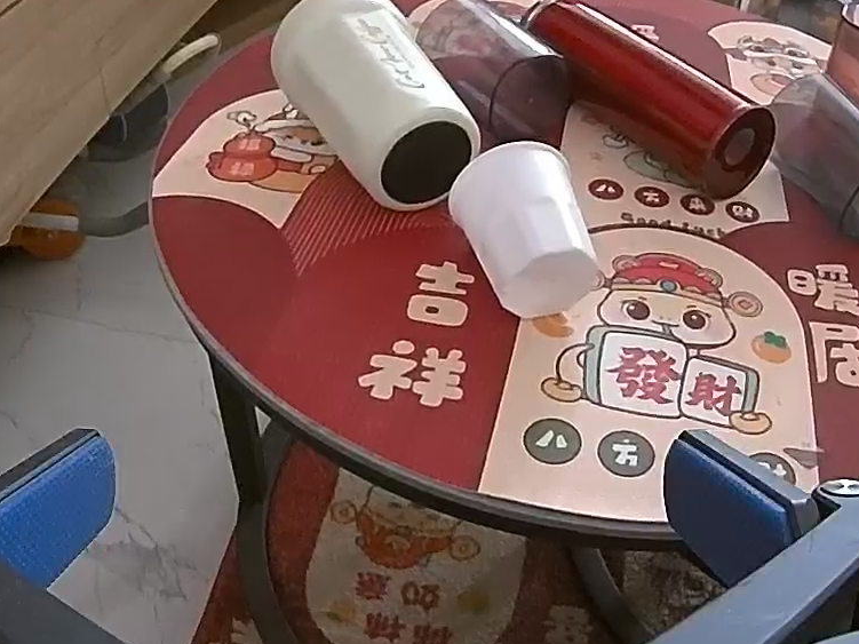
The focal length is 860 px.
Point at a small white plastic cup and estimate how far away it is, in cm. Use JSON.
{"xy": [523, 227], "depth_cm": 39.3}
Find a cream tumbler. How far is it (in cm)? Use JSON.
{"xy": [371, 95], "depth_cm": 45.6}
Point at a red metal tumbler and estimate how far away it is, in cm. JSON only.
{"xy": [651, 95], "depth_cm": 50.0}
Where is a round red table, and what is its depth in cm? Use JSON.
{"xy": [399, 375], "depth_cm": 38.4}
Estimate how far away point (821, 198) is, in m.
0.476
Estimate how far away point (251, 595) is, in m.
0.742
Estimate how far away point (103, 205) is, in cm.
117.8
